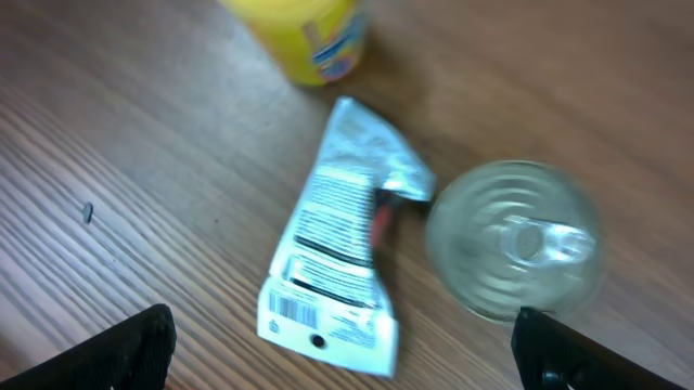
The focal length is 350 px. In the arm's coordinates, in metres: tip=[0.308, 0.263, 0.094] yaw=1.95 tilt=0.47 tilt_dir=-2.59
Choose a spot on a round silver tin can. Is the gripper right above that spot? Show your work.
Round silver tin can: pixel (511, 241)
Where the gripper would land: (357, 271)
Gap right in the picture ~ 0.070 m
Gap up in the picture ~ 0.017 m
Picture right, in the arm's axes = (cos(yaw), sin(yaw)) = (cos(1.95), sin(1.95)) = (-0.370, 0.929)
Picture up, in the arm's axes = (-sin(yaw), cos(yaw)) = (-0.929, -0.370)
Move = gap right * picture right + gap up * picture up = 0.070 * (-0.370, 0.929) + 0.017 * (-0.929, -0.370) = (-0.042, 0.059) m
Goal = tip + move = (0.308, 0.263) + (-0.042, 0.059) = (0.266, 0.322) m
Length of the move = sqrt((-0.042)**2 + 0.059**2) = 0.072 m
Lined up (within 0.02 m)? 0.072 >= 0.02, so no
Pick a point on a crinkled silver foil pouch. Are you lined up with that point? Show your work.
Crinkled silver foil pouch: pixel (337, 260)
Where the gripper would land: (357, 271)
Gap right in the picture ~ -0.009 m
Gap up in the picture ~ 0.006 m
Picture right, in the arm's axes = (cos(yaw), sin(yaw)) = (cos(1.95), sin(1.95)) = (-0.370, 0.929)
Picture up, in the arm's axes = (-sin(yaw), cos(yaw)) = (-0.929, -0.370)
Move = gap right * picture right + gap up * picture up = -0.009 * (-0.370, 0.929) + 0.006 * (-0.929, -0.370) = (-0.002, -0.011) m
Goal = tip + move = (0.308, 0.263) + (-0.002, -0.011) = (0.306, 0.252) m
Length of the move = sqrt((-0.002)**2 + (-0.011)**2) = 0.011 m
Lined up (within 0.02 m)? 0.011 < 0.02, so yes
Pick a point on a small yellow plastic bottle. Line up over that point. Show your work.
Small yellow plastic bottle: pixel (309, 39)
Where the gripper would land: (357, 271)
Gap right in the picture ~ -0.019 m
Gap up in the picture ~ 0.102 m
Picture right, in the arm's axes = (cos(yaw), sin(yaw)) = (cos(1.95), sin(1.95)) = (-0.370, 0.929)
Picture up, in the arm's axes = (-sin(yaw), cos(yaw)) = (-0.929, -0.370)
Move = gap right * picture right + gap up * picture up = -0.019 * (-0.370, 0.929) + 0.102 * (-0.929, -0.370) = (-0.088, -0.055) m
Goal = tip + move = (0.308, 0.263) + (-0.088, -0.055) = (0.220, 0.208) m
Length of the move = sqrt((-0.088)**2 + (-0.055)**2) = 0.104 m
Lined up already (within 0.02 m)? 0.104 >= 0.02, so no
